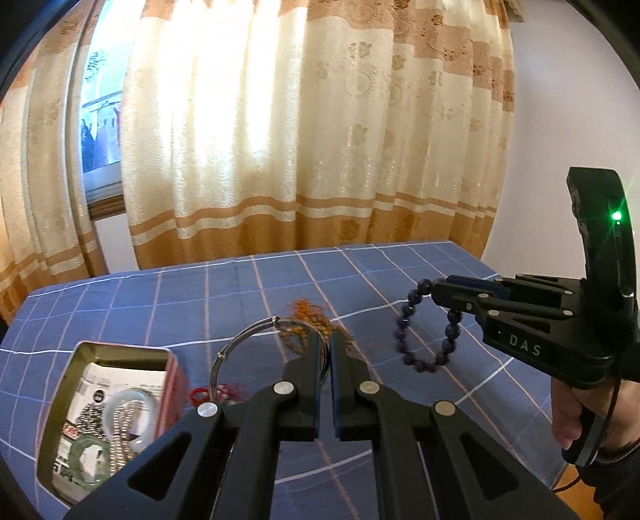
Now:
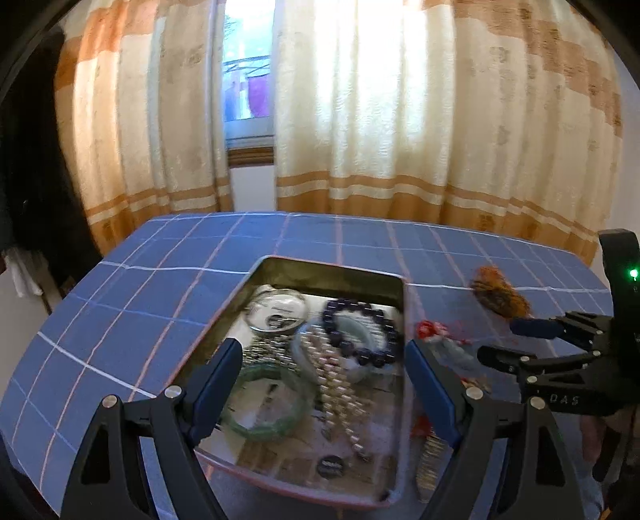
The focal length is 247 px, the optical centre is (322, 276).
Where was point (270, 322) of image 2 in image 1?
[95, 397]
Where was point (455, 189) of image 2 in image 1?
[309, 200]
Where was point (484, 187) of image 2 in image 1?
[342, 192]
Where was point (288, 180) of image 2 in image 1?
[139, 227]
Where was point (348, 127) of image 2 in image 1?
[185, 163]
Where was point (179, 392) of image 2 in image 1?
on the gripper
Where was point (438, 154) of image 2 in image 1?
[283, 169]
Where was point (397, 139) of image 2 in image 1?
[239, 162]
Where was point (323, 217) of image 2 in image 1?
[151, 273]
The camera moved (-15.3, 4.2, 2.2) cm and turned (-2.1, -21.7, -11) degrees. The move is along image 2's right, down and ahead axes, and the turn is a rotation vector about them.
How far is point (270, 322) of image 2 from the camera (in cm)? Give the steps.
Same point in image 1: (95, 397)
Lens distortion: too large to triangulate
Estimated depth: about 23.4 cm
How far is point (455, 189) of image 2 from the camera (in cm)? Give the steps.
Same point in image 1: (309, 200)
Lens distortion: too large to triangulate
Estimated depth: about 72.2 cm
